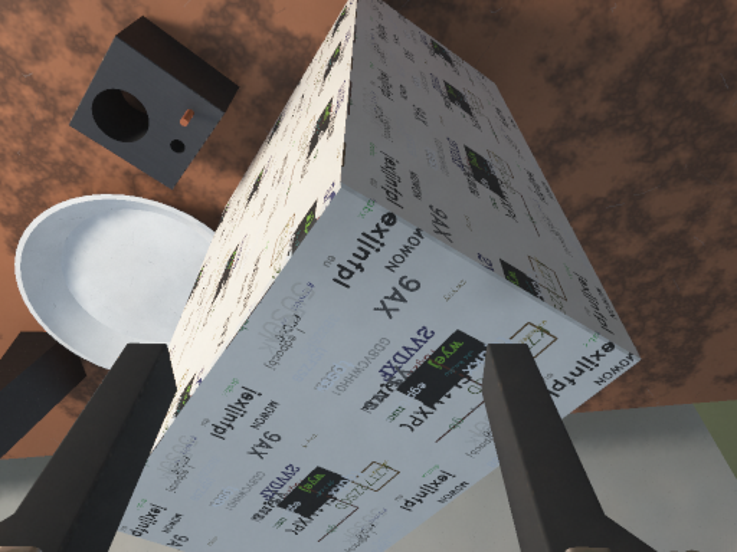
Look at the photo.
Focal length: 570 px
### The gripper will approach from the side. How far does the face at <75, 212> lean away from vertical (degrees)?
~44°

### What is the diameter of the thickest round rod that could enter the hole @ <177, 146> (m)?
~0.01 m

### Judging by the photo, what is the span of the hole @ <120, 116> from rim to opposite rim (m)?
~0.03 m

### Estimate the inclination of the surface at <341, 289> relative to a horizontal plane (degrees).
~0°

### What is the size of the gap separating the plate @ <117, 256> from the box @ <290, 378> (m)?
~0.01 m

